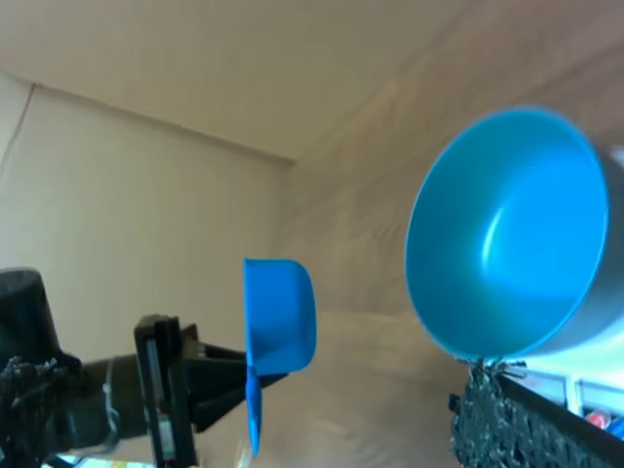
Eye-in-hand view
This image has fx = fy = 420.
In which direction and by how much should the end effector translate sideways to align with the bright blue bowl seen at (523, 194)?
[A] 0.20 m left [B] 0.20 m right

[B] 0.20 m right

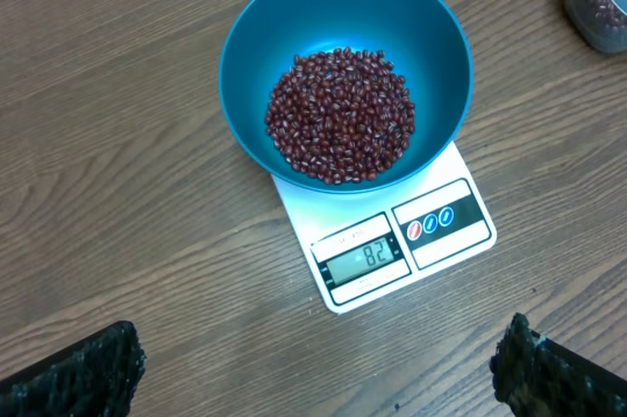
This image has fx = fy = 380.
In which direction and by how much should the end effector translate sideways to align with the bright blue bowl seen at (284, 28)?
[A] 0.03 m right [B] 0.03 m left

[B] 0.03 m left

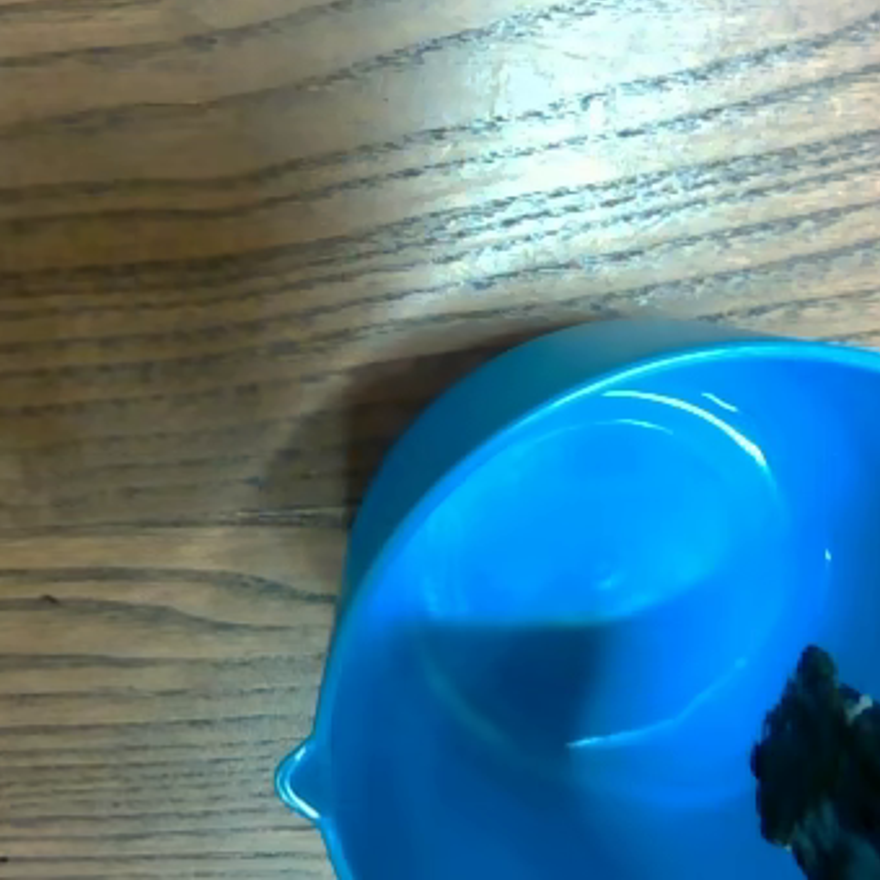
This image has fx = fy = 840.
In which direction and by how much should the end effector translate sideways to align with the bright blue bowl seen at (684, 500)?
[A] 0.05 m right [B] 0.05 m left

[A] 0.05 m right

